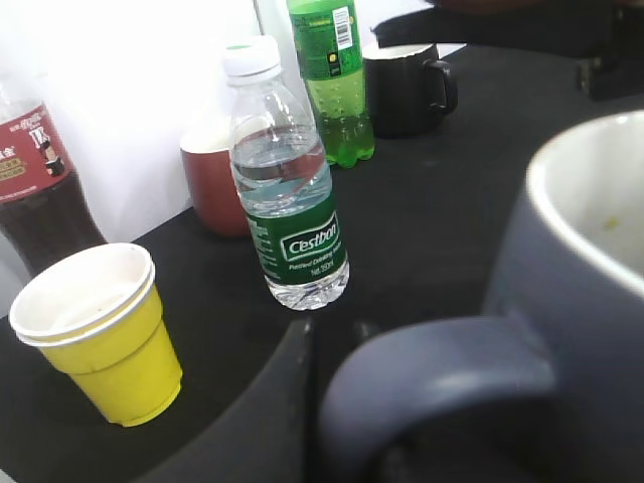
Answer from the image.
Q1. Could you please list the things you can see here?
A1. Bottles, mugs and a paper cup.

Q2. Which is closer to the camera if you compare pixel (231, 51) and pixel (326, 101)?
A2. Pixel (231, 51).

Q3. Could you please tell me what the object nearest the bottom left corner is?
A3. It is a yellow paper cup with a white rim.

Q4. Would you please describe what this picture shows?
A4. Several drink bottles and cups stand on a dark surface, with a large, blurry pale mug close to the camera.

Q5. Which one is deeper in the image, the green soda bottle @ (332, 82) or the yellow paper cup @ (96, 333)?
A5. The green soda bottle.

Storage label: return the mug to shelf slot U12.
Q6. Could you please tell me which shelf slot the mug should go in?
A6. The mug should go in shelf slot U12.

